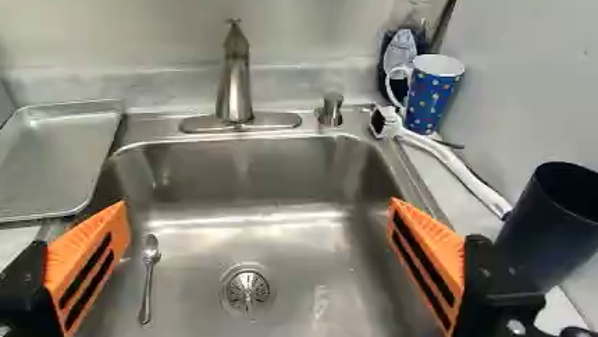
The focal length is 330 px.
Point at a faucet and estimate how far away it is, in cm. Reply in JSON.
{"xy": [234, 112], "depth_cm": 65.1}
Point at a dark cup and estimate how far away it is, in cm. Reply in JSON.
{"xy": [565, 219], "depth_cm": 31.8}
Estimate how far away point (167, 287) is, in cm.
64.8
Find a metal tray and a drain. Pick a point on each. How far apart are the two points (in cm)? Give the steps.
Metal tray: pixel (36, 173), depth ≈ 59.2 cm
Drain: pixel (246, 293), depth ≈ 64.4 cm
Difference in the image plane ≈ 44.4 cm
Depth difference = 64.4 − 59.2 = 5.2 cm
Distance = √(difference in the image plane² + depth difference²) = √(44.4² + 5.2²) = 44.7 cm
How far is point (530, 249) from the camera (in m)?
0.365
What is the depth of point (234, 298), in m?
0.635
